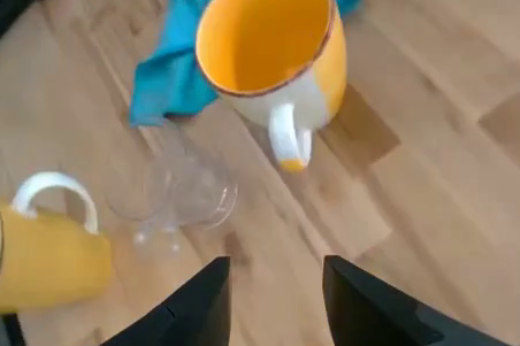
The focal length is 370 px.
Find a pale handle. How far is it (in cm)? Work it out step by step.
Position in the image: (289, 137)
Edges: (291, 104), (291, 170)
Apparent size = 170 − 104 = 66 px
Actual size ≈ 4.0 cm
Distance from the camera = focal length × actual size ÷ apparent size = 370 × 4.0 ÷ 66 = 22.4 cm
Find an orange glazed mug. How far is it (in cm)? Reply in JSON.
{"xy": [13, 259], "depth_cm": 25.6}
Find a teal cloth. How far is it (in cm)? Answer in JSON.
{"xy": [174, 92], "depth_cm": 34.2}
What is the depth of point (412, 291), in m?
0.252
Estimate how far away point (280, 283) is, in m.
0.289
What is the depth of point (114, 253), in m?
0.358
